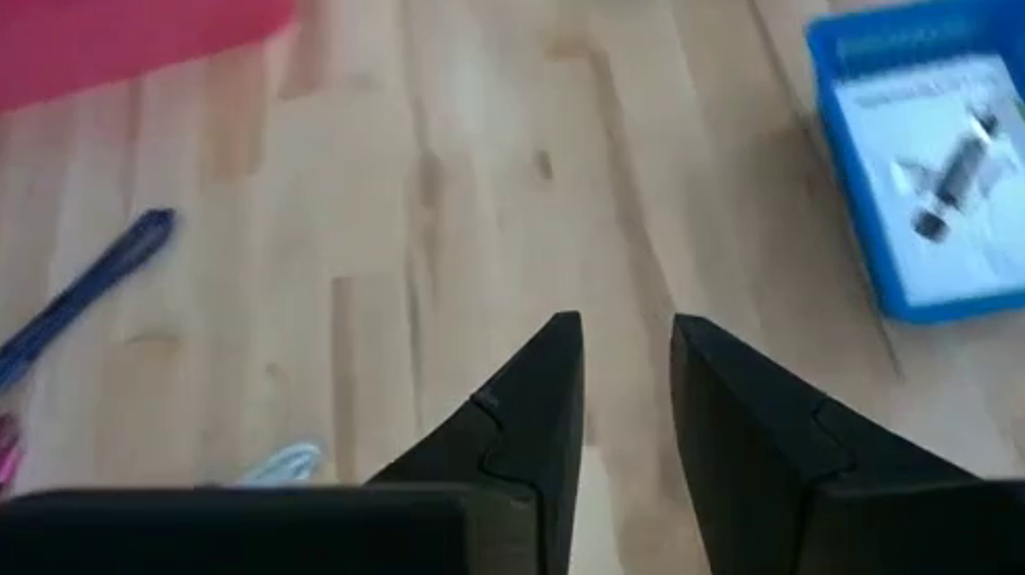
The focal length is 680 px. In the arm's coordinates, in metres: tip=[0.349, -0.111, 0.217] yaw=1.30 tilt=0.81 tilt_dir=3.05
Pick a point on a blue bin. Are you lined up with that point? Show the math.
Blue bin: pixel (1001, 19)
Going straight down, the gripper lands at: (683, 477)
Gap right in the picture ≈ 0.167 m
Gap up in the picture ≈ 0.204 m
Picture right, in the arm's axes = (cos(yaw), sin(yaw)) = (cos(1.30), sin(1.30)) = (0.267, 0.964)
Picture up, in the arm's axes = (-sin(yaw), cos(yaw)) = (-0.964, 0.267)
Move = gap right · picture right + gap up · picture up = 0.167 · (0.267, 0.964) + 0.204 · (-0.964, 0.267) = (-0.152, 0.215) m
New position = tip + move = (0.349, -0.111) + (-0.152, 0.215) = (0.197, 0.104) m
Distance to move = √((-0.152)² + 0.215²) = 0.263 m
Lined up (within 0.02 m)? 0.263 ≥ 0.02, so no
